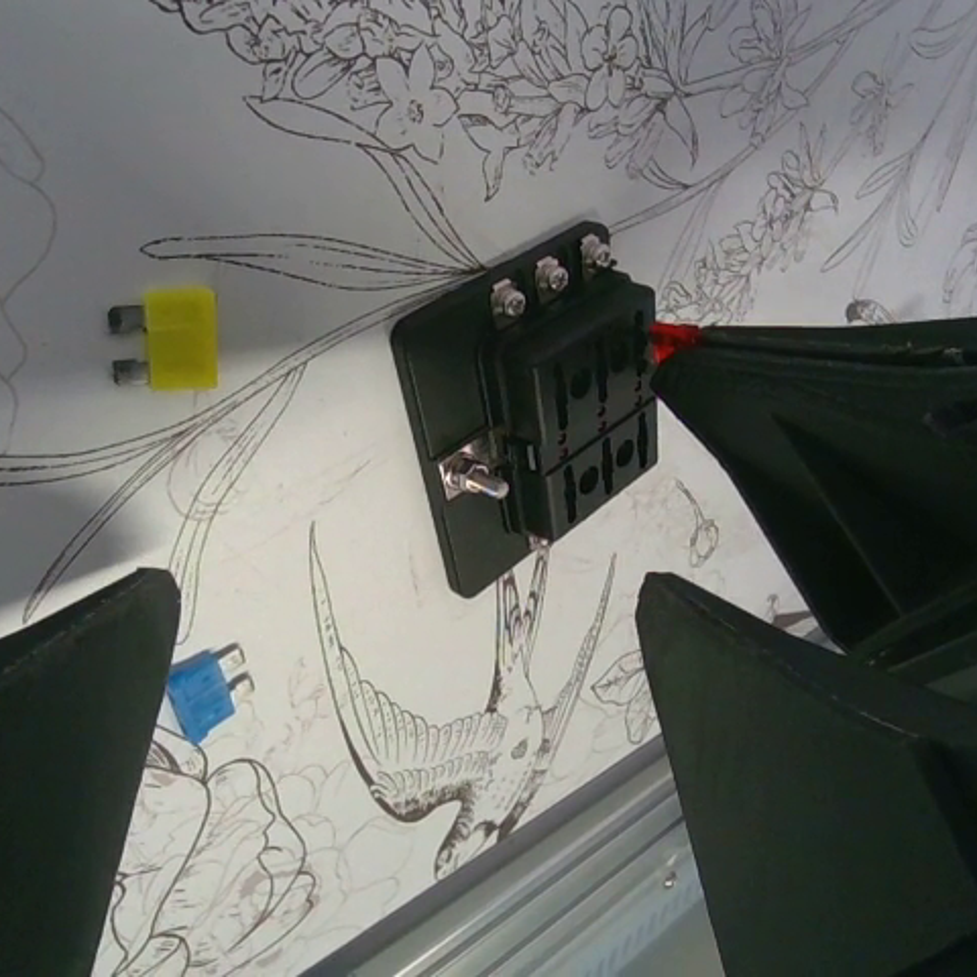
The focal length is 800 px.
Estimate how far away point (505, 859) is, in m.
0.308
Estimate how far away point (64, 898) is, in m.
0.102
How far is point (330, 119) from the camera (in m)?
0.153
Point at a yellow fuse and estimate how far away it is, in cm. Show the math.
Position in the image: (176, 320)
Endpoints: (162, 290), (162, 389)
Apparent span = 389 - 290 = 99 px
Actual span ~ 1.8 cm
Distance from the camera = focal length * actual span / apparent span = 800 * 1.8 / 99 = 14.5 cm
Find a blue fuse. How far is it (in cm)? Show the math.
Position in the image: (202, 682)
Endpoints: (174, 707), (248, 678)
Apparent span = sqrt((248 - 174)**2 + (707 - 678)**2) = 79 px
Actual span ~ 1.9 cm
Distance from the camera = focal length * actual span / apparent span = 800 * 1.9 / 79 = 19.2 cm
